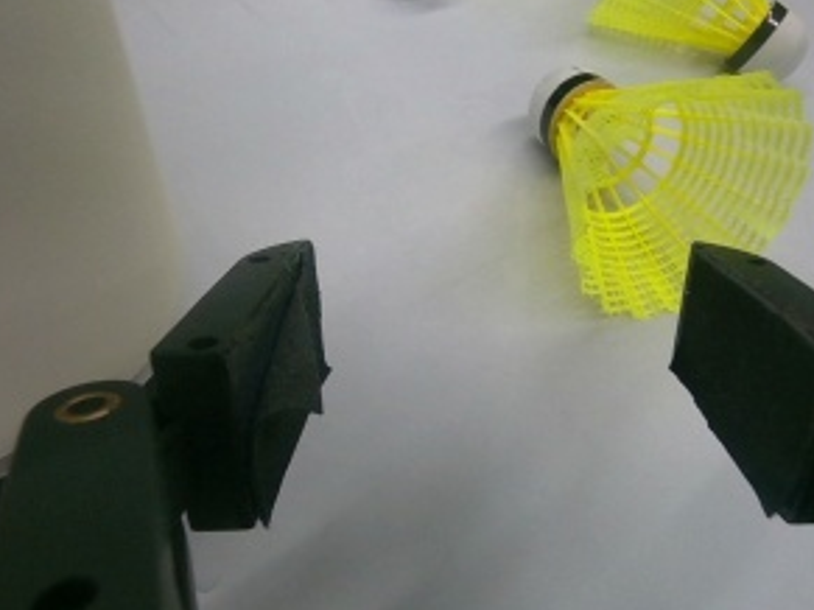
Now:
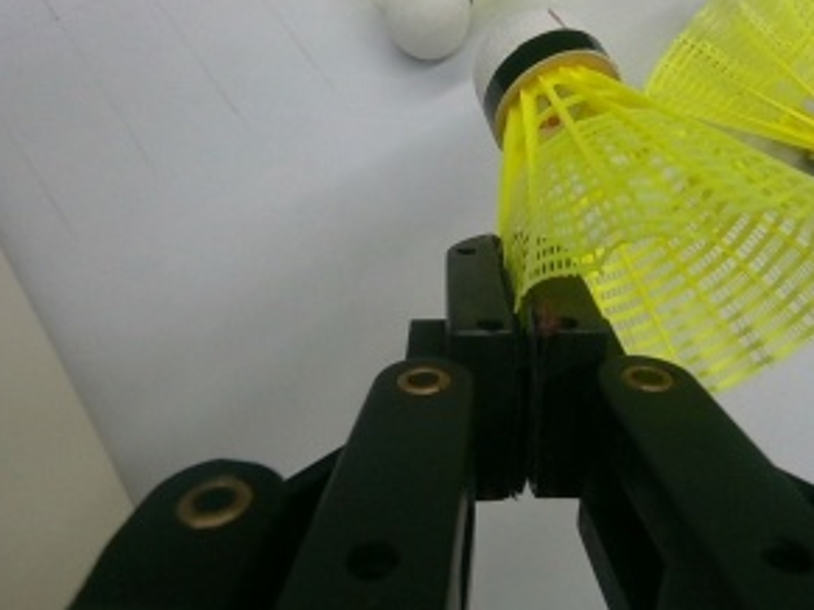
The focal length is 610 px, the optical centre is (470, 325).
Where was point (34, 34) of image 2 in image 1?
out of view
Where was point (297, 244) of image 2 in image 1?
[308, 90]
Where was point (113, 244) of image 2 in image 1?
[135, 80]
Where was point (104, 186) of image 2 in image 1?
[129, 44]
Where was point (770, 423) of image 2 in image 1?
hidden
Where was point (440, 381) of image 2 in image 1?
on the gripper
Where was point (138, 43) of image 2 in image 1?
out of view
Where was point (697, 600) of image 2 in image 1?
on the gripper
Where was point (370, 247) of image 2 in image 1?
[373, 96]
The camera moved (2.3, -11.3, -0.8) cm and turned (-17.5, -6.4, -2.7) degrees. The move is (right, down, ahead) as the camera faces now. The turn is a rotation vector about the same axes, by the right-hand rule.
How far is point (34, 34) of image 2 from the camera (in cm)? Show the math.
In image 1: out of view, so can't triangulate
Depth by eye: about 19.3 cm
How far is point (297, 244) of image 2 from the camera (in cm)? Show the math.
In image 1: (308, 90)
Lens distortion: small
Without the rotation = (308, 90) rotated by (17.5, 6.4, 2.7) degrees = (374, -159)
Shift in y = -159 - 244 = -403 px
Pixels from centre = -159 - 325 = -484 px
Depth = (focal length * move down - pixels from centre * move ahead) / shift = (610 * (-11.3) - (-484) * (-0.8)) / (-403) = (-6893 - 387.2) / (-403) = -7280.2 / (-403) = 18.1 cm
